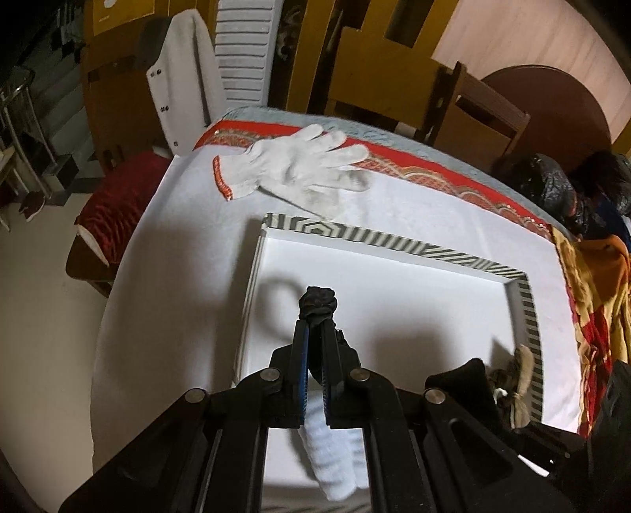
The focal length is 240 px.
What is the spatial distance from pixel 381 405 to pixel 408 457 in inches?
0.82

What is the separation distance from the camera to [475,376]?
13.3 centimetres

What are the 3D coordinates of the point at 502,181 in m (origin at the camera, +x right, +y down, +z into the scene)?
(0.728, -0.325, 0.698)

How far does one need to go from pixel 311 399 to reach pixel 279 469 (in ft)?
0.247

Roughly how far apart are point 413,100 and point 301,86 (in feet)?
1.248

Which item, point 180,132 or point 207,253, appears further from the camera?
point 180,132

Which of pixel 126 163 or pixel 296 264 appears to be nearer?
pixel 296 264

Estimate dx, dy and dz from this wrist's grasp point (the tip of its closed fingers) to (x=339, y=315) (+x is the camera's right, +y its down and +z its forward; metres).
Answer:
(0.020, 0.007, 0.068)

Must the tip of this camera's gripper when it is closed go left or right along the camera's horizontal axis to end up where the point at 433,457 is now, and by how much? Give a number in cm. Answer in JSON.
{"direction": "right", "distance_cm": 3.4}

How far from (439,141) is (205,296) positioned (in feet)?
2.649

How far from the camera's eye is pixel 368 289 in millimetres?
215

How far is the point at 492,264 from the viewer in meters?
0.226

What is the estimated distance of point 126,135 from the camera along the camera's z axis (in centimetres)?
52.9

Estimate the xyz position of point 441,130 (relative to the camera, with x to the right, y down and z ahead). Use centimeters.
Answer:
(40.4, -43.0, 61.6)

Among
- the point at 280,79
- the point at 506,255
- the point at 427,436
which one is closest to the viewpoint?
the point at 427,436

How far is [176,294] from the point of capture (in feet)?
0.585

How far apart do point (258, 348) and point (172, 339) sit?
72mm

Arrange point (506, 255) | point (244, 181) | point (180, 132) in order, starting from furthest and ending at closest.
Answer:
point (180, 132) → point (506, 255) → point (244, 181)

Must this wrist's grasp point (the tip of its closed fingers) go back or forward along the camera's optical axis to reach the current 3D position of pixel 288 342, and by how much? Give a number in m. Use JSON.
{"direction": "forward", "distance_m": 0.050}

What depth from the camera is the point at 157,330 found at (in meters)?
0.162

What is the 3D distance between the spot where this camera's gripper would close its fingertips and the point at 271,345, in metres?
0.063

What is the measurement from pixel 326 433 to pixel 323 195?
220 mm

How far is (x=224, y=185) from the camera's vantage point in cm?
22.9

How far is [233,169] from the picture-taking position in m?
0.240

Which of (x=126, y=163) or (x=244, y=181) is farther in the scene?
(x=126, y=163)

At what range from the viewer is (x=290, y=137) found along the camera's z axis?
28.5 centimetres

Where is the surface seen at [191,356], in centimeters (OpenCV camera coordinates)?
(-9.6, 7.0, 16.0)
